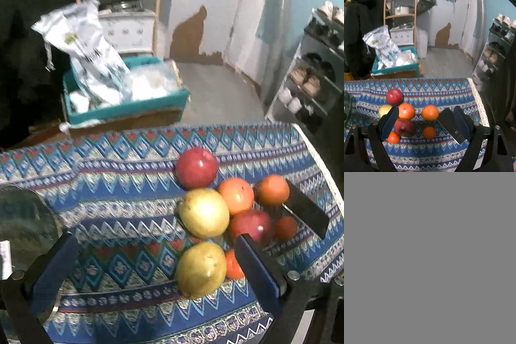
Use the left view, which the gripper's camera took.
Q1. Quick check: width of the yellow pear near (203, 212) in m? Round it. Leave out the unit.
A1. 0.07

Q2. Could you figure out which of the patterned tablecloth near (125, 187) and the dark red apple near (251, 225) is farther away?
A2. patterned tablecloth

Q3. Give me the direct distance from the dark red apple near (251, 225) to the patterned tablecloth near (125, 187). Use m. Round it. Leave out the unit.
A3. 0.20

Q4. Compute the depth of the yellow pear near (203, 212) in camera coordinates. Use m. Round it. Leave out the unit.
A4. 0.24

